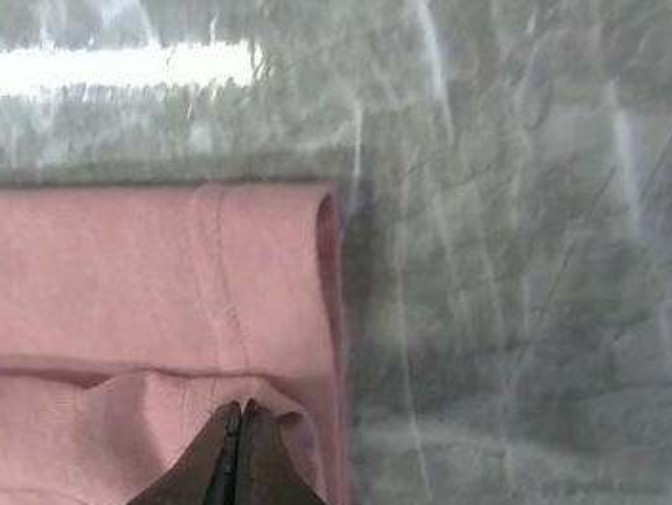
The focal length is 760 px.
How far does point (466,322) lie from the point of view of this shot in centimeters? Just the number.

14.8

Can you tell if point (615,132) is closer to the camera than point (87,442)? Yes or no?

yes

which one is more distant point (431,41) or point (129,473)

point (129,473)

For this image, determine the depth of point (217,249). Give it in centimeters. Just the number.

14.8

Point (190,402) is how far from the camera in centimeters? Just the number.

15.7

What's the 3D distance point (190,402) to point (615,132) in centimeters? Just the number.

9.7

